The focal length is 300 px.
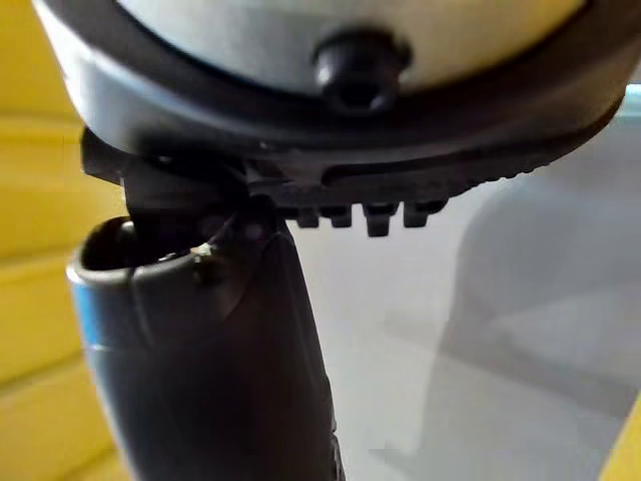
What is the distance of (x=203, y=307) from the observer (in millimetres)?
63

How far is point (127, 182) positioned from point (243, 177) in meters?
0.024

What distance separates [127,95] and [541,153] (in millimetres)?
88

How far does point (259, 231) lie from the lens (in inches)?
2.68

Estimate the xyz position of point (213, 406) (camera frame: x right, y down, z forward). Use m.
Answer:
(-0.025, 0.035, 0.066)

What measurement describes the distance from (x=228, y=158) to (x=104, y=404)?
6.4 cm

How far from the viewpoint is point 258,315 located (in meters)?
0.069

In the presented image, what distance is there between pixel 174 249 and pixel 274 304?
0.086 feet

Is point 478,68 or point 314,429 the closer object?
point 478,68

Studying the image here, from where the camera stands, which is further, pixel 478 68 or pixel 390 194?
pixel 390 194

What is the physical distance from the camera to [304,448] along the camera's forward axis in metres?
0.080

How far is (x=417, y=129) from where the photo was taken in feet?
0.198

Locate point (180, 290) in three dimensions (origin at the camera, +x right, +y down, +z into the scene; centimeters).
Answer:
(-3.0, 0.9, 6.2)

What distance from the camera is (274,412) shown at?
0.241 feet

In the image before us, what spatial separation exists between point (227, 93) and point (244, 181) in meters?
0.021

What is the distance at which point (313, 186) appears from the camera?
0.079 m

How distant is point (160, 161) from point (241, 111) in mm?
24

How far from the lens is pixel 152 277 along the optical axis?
0.061 metres

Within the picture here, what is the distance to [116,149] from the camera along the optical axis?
0.071 meters

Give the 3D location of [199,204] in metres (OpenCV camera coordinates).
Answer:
(-0.028, -0.009, 0.067)
